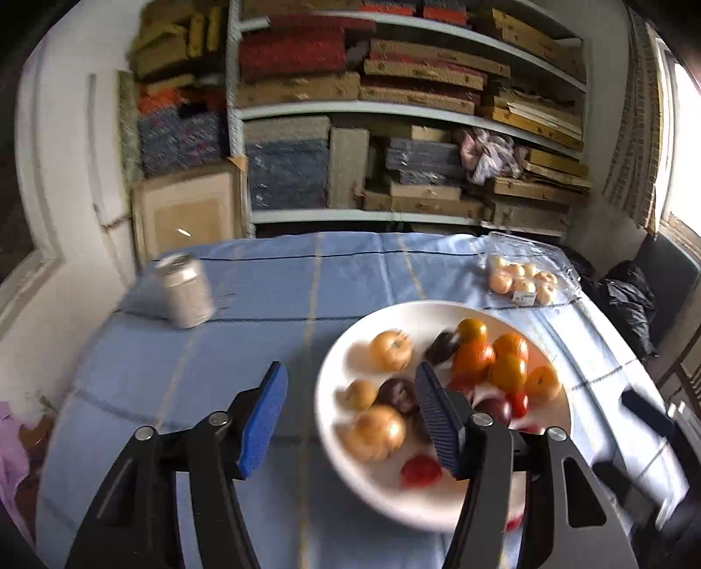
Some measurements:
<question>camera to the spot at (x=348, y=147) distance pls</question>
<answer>1092 millimeters</answer>
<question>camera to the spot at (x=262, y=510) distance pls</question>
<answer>159 millimeters</answer>
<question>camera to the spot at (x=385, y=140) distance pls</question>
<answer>1111 millimeters</answer>
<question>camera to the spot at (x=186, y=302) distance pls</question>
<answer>295 millimeters</answer>
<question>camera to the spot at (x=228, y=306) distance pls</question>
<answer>361 millimeters</answer>
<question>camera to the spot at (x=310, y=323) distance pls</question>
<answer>339 millimeters</answer>
